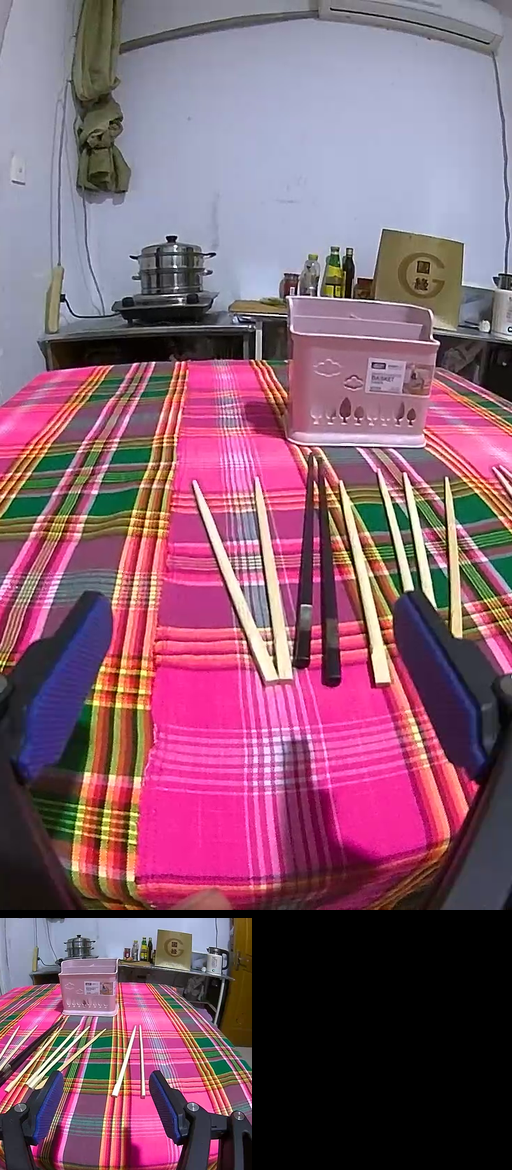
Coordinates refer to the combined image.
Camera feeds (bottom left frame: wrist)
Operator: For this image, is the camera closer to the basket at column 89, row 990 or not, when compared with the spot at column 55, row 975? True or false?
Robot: True
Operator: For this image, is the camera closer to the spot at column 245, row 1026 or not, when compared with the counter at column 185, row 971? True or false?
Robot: False
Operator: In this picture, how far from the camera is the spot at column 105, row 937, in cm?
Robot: 150.0
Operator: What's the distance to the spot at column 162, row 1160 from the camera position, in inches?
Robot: 5.5
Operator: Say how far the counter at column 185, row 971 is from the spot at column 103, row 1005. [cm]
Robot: 106.5
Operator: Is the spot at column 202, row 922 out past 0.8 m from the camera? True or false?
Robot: True
